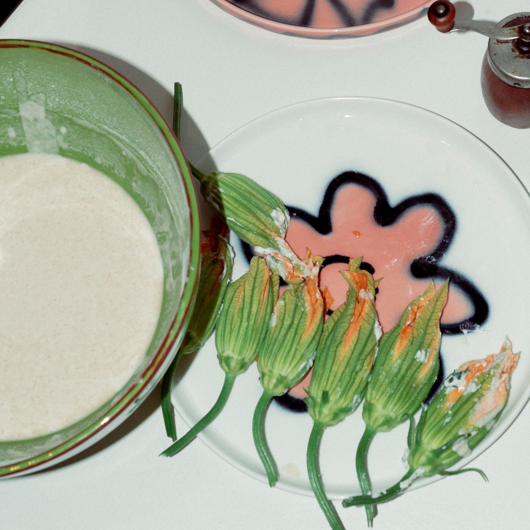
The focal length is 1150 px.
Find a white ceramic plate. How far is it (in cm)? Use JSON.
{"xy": [472, 251], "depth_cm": 76.8}
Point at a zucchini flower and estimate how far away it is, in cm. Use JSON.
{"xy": [400, 374], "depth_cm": 73.1}
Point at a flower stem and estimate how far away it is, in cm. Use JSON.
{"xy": [262, 438], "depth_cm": 74.3}
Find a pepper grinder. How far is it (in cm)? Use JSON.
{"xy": [514, 63], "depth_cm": 72.7}
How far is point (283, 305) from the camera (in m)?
0.76
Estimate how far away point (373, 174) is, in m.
0.80
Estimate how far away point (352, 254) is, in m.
0.78
